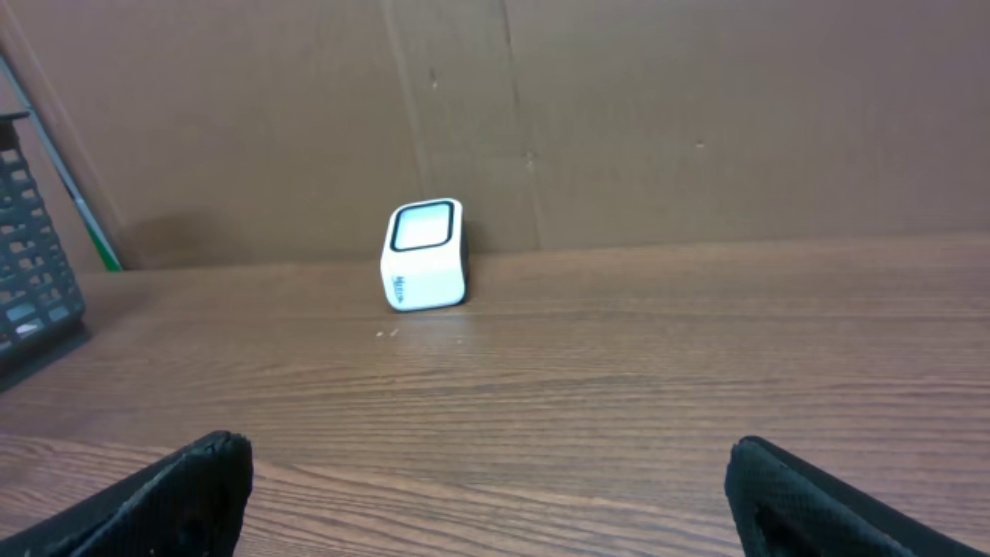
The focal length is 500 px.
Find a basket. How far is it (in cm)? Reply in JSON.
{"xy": [31, 265], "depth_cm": 57.8}
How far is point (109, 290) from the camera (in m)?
0.83
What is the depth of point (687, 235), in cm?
58.7
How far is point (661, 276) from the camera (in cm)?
52.9
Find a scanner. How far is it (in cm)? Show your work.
Location: (424, 254)
Edge pixels: (380, 260), (466, 250)
Size in pixels = sqrt((466 - 380)^2 + (260 - 250)^2) = 87 px
Actual size ≈ 9.4 cm
Depth = focal length * actual size / size in pixels = 500 * 9.4 / 87 = 54.0 cm
